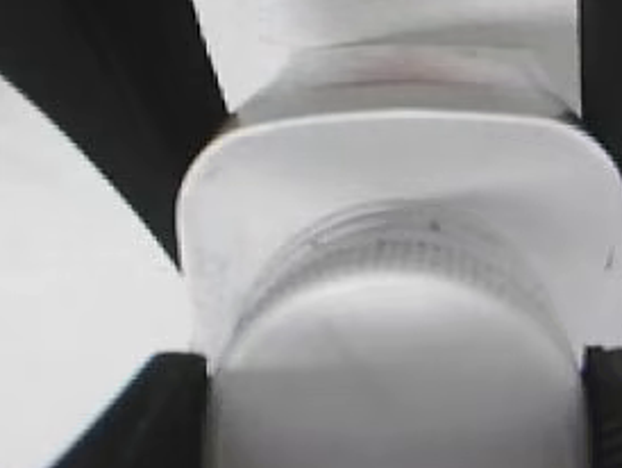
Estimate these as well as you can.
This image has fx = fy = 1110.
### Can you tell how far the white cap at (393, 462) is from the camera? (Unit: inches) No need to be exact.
4 inches

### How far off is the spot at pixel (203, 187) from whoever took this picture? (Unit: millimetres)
136 millimetres

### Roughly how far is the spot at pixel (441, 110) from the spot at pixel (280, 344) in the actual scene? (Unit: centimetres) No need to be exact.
4 centimetres

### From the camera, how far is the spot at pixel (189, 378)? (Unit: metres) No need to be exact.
0.11 metres

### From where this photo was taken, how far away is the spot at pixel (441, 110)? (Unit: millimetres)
130 millimetres

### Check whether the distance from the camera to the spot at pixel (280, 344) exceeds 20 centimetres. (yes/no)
no

